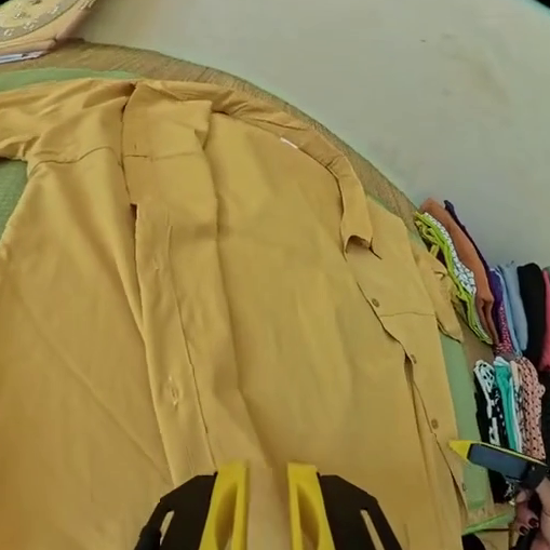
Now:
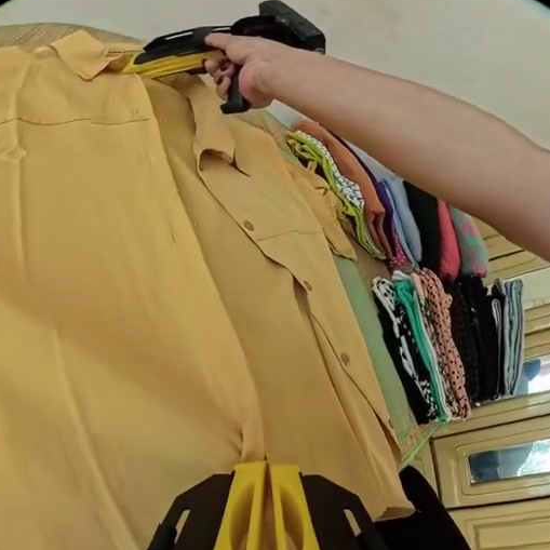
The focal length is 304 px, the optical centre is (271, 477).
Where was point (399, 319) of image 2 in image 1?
[493, 401]
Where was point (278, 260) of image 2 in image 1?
[394, 335]
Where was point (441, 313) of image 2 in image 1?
[531, 402]
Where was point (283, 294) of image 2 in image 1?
[394, 363]
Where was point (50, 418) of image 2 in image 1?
[229, 399]
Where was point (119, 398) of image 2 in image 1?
[271, 402]
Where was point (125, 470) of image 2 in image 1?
[265, 447]
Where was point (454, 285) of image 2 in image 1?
out of view
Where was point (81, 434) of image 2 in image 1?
[245, 416]
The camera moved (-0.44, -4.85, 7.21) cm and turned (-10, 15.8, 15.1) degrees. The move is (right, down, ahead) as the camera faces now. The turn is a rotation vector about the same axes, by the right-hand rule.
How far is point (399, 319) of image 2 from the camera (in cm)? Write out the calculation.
Match in image 1: (493, 401)
Lens distortion: too large to triangulate
Depth ~ 55.9 cm
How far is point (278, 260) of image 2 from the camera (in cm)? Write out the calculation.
Match in image 1: (394, 335)
Lens distortion: too large to triangulate
Depth ~ 27.7 cm
